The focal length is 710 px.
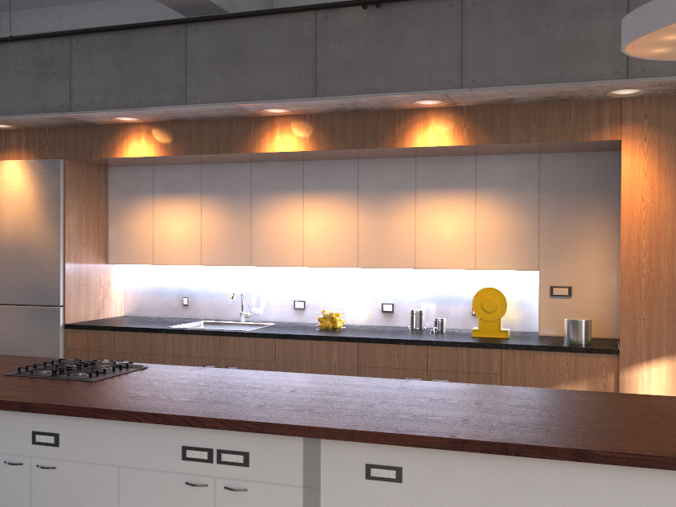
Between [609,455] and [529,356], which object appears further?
[529,356]

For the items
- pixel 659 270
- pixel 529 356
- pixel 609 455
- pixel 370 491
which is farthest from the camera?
pixel 529 356

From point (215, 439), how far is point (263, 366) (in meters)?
2.26

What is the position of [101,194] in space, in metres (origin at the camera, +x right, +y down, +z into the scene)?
(-2.14, -0.54, 6.61)

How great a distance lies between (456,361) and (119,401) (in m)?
2.42

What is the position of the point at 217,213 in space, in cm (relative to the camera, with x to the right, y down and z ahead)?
(-105, -35, 630)

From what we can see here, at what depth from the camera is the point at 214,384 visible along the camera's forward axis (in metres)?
3.92

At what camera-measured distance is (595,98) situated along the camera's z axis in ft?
15.3

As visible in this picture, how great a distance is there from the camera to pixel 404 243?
5.71 m

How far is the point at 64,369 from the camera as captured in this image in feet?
14.5

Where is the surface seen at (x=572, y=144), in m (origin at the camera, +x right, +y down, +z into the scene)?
(1.63, -0.76, 4.86)

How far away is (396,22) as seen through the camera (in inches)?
183

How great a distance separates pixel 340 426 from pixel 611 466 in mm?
1091

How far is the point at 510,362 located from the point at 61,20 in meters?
5.20

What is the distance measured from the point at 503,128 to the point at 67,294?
389 cm

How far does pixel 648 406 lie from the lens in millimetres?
3314

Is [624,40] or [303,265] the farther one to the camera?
[303,265]

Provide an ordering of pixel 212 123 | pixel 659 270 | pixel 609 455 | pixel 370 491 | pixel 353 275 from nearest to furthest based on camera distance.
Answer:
pixel 609 455
pixel 370 491
pixel 659 270
pixel 212 123
pixel 353 275

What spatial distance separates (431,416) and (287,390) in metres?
0.91

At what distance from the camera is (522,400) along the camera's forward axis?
136 inches

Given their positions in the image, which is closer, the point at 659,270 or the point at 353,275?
the point at 659,270

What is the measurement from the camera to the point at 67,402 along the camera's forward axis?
3.50 meters

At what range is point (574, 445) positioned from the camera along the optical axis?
2.66 metres
